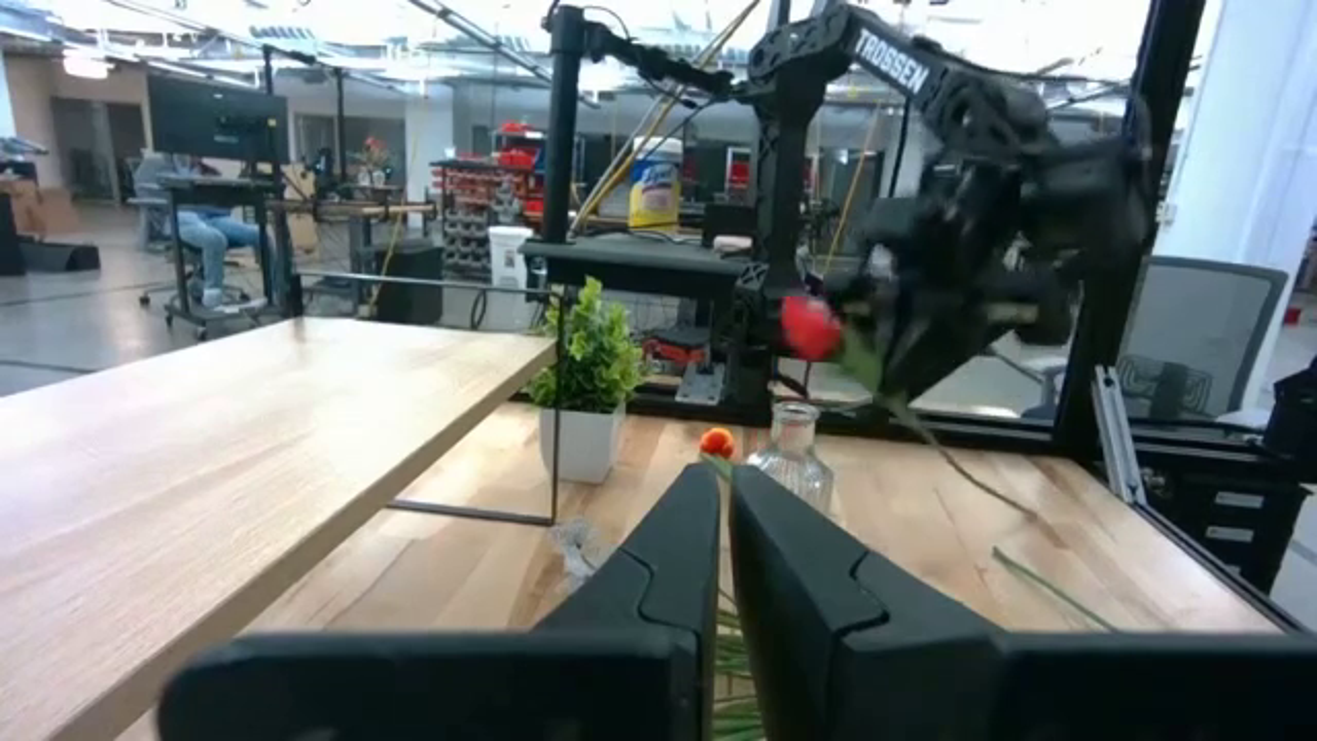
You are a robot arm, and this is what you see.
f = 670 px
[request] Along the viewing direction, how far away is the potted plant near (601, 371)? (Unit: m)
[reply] 0.593 m
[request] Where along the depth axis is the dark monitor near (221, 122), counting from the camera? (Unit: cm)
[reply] 335.5 cm
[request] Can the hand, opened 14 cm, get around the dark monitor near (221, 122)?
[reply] No
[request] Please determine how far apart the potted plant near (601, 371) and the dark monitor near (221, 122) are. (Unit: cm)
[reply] 376.1 cm
